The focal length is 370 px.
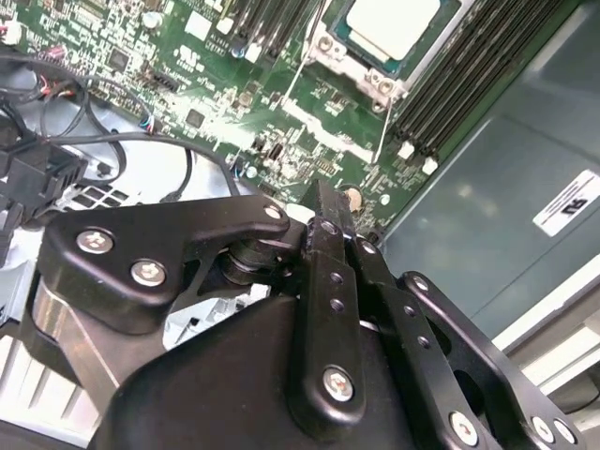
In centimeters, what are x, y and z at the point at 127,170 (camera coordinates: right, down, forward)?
(-13.6, -4.1, 29.3)

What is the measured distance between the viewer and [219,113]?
0.840ft

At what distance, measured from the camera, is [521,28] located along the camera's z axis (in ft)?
0.739

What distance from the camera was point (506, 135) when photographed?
22.2 centimetres

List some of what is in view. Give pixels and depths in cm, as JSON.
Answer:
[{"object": "cpu", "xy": [394, 22], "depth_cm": 22.0}]

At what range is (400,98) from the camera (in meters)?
0.248

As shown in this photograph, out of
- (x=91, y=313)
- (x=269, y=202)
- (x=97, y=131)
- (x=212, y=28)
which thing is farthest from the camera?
(x=97, y=131)

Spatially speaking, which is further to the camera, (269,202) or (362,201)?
(362,201)

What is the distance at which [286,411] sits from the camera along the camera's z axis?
0.208 feet

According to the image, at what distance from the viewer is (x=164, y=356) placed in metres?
0.065

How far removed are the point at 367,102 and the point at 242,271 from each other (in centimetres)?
17.9

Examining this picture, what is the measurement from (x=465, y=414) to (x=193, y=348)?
54mm

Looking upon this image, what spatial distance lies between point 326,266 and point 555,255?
112mm

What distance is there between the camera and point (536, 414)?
0.282 feet

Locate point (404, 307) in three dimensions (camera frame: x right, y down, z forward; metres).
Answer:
(0.028, 0.023, 0.099)

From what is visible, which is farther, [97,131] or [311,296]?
[97,131]

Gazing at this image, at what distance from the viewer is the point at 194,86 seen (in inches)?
9.75

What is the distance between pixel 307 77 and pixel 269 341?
206mm
